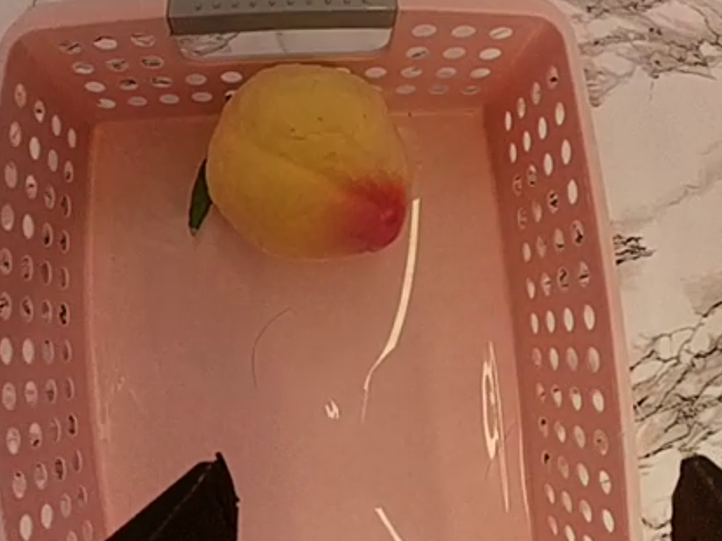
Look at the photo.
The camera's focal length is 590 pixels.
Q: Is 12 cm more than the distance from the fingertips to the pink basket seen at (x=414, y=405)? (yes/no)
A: no
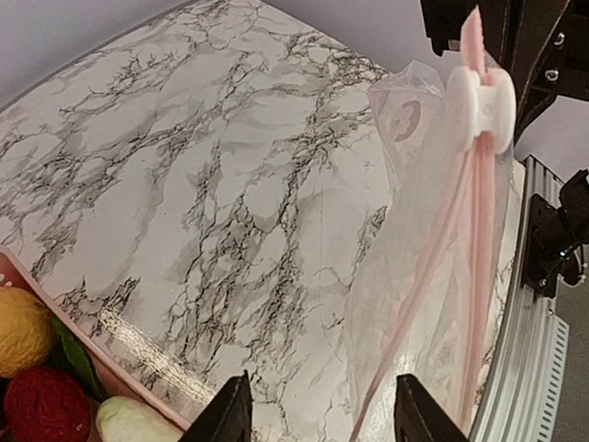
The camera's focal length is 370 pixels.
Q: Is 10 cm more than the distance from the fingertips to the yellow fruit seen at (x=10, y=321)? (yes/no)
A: no
